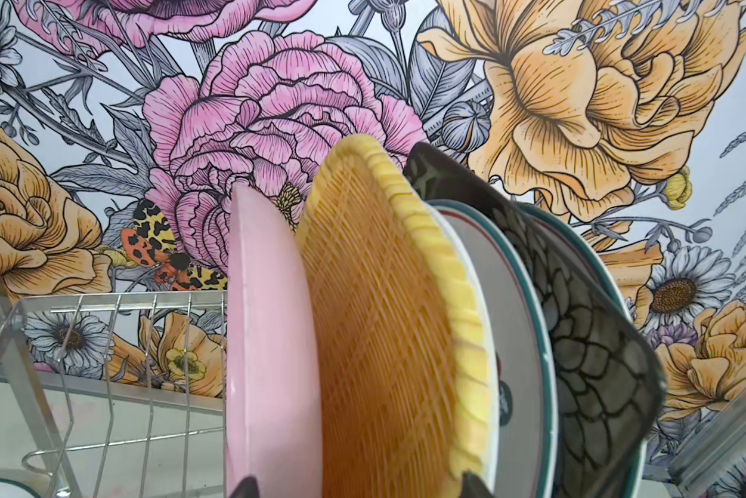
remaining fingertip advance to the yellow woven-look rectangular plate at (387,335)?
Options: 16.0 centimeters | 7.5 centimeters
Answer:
7.5 centimeters
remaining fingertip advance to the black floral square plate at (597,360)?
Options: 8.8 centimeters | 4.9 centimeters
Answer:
4.9 centimeters
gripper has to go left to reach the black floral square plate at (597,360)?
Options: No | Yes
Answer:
No
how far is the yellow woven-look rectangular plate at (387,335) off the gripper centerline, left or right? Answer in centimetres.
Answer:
right: 1.4 centimeters
